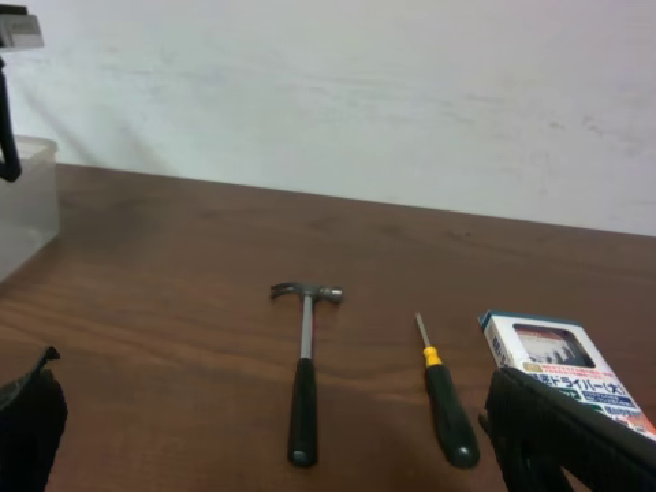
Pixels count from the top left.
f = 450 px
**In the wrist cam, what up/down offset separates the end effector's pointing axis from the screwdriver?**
15.5 centimeters down.

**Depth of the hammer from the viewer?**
28.8 centimeters.

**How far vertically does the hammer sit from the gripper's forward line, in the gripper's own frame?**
14.9 centimeters down.

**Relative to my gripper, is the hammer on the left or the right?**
Right.

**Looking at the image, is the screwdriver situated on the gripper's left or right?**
Right.

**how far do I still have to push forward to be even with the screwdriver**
13.5 centimeters.

